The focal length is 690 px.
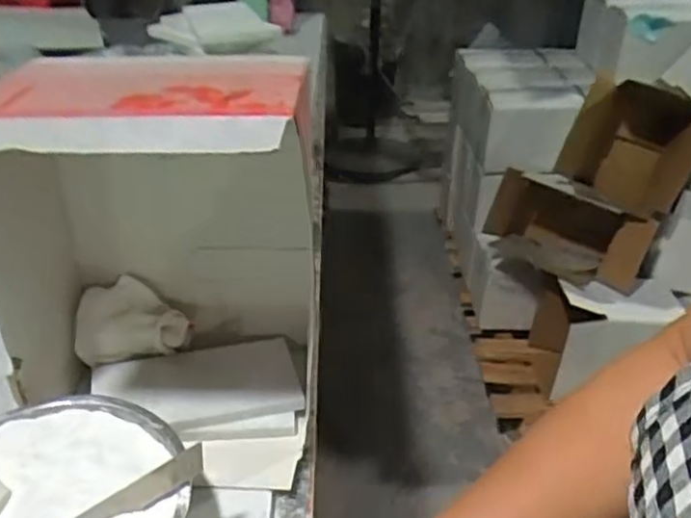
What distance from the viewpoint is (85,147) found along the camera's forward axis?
33.6 cm

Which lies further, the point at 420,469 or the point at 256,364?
the point at 420,469

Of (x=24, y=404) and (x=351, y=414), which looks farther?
(x=351, y=414)

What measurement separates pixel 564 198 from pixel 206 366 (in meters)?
1.339

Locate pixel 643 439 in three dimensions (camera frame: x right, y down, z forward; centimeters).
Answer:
(8.4, 5.1, 20.1)

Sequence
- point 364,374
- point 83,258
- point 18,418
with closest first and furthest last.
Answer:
point 18,418 → point 83,258 → point 364,374

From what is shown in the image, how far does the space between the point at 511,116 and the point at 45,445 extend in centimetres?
173.4

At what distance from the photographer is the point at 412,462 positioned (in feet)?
5.157

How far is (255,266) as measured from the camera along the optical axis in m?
0.550

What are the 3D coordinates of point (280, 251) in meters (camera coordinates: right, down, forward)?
(-0.051, -0.006, 0.537)

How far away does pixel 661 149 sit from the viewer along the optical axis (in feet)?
5.918

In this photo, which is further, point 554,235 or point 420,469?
point 554,235

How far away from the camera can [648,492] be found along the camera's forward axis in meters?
0.184

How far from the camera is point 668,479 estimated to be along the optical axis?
178 millimetres

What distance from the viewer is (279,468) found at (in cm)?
47.2

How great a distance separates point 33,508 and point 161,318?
17.1 cm

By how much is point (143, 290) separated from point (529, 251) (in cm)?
138.3

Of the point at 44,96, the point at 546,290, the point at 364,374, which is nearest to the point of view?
the point at 44,96

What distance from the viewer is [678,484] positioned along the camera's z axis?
172 millimetres

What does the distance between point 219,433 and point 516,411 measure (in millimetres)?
1215

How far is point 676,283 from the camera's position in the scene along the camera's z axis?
5.650 feet

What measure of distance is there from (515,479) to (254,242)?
272 mm

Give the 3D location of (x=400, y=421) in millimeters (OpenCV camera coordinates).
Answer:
(129, 386, 1642)
